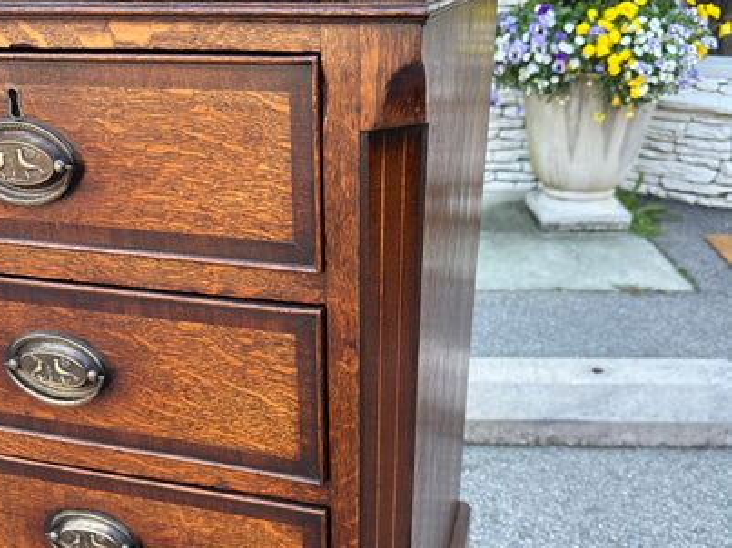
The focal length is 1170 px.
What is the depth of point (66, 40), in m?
1.625
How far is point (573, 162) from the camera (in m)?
3.807
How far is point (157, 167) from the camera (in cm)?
164.1
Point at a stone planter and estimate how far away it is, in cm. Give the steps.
Location: (582, 158)
Endpoints: (576, 229), (587, 86)
Span in the image = √((587 - 576)² + (229 - 86)²) = 143 px
Physical span ≈ 47.1 cm
Distance = focal length · physical span / span in the image = 1170 · 47.1 / 143 = 385.4 cm
